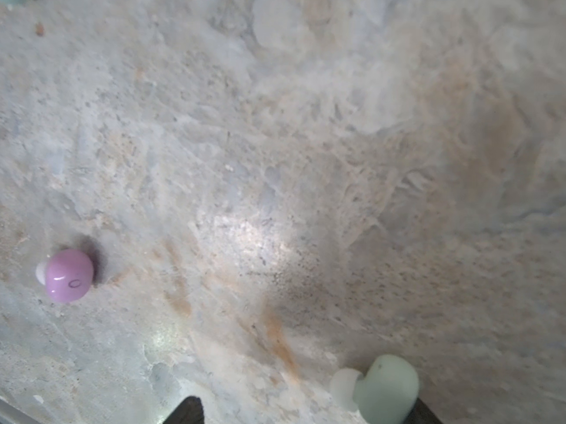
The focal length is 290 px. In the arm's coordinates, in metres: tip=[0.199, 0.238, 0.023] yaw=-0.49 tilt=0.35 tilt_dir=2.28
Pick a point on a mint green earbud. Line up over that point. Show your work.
Mint green earbud: pixel (386, 393)
Where the gripper would land: (311, 380)
Error right in the image ≈ 0.027 m
Error up in the image ≈ 0.012 m, after correcting for the viewing angle (in raw pixels, the point is below the landing spot)
Image right, in the arm's axes = (cos(yaw), sin(yaw)) = (cos(-0.49), sin(-0.49)) = (0.882, -0.471)
Image up, in the arm's axes = (-sin(yaw), cos(yaw)) = (0.471, 0.882)
Move = error right × image right + error up × image up = 0.027 × (0.882, -0.471) + 0.012 × (0.471, 0.882) = (0.029, -0.002) m
Target = tip + move = (0.199, 0.238) + (0.029, -0.002) = (0.228, 0.236) m
Length of the move = √(0.029² + (-0.002)²) = 0.029 m
Lined up to begin with (within 0.02 m)? 0.029 ≥ 0.02, so no
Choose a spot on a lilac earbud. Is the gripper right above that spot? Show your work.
Lilac earbud: pixel (69, 275)
Where the gripper would land: (311, 380)
Error right in the image ≈ -0.093 m
Error up in the image ≈ 0.031 m
Image right, in the arm's axes = (cos(yaw), sin(yaw)) = (cos(-0.49), sin(-0.49)) = (0.882, -0.471)
Image up, in the arm's axes = (-sin(yaw), cos(yaw)) = (0.471, 0.882)
Move = error right × image right + error up × image up = -0.093 × (0.882, -0.471) + 0.031 × (0.471, 0.882) = (-0.067, 0.071) m
Target = tip + move = (0.199, 0.238) + (-0.067, 0.071) = (0.132, 0.309) m
Length of the move = √((-0.067)² + 0.071²) = 0.098 m
Lined up (within 0.02 m)? 0.098 ≥ 0.02, so no
